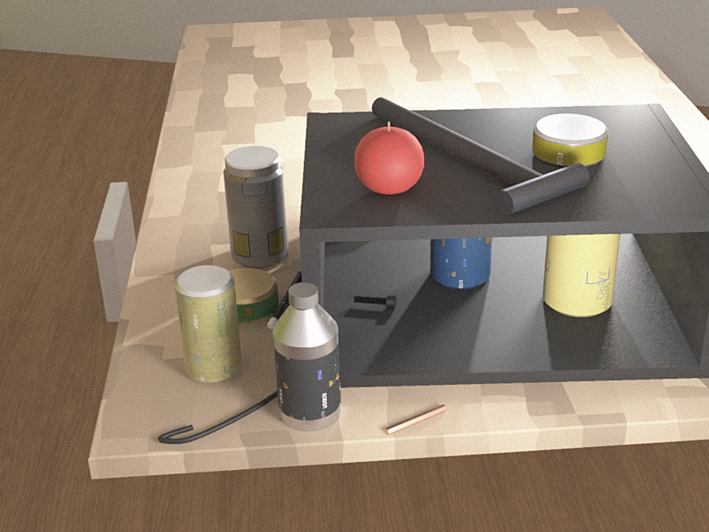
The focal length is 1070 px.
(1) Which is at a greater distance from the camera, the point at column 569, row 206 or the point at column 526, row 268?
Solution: the point at column 526, row 268
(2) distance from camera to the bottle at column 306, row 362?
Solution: 109.7 cm
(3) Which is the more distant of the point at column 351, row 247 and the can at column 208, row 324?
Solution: the point at column 351, row 247
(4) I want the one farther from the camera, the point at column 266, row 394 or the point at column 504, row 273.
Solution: the point at column 504, row 273
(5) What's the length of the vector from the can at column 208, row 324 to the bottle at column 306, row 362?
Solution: 14.2 cm
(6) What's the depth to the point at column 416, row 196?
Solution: 116.5 cm
